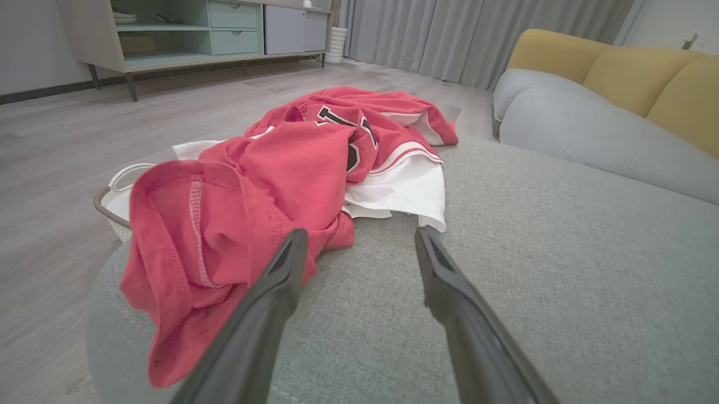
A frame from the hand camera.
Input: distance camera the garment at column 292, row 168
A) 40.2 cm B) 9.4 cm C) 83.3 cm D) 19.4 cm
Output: D
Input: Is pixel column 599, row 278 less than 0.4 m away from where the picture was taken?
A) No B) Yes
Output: B
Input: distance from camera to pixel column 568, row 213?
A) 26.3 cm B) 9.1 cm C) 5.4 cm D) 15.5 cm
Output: A
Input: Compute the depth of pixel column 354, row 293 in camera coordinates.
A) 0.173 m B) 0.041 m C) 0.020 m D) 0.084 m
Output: A
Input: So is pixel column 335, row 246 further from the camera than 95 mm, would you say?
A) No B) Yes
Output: B
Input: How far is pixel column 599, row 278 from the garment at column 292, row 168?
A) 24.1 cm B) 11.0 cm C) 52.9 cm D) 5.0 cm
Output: A
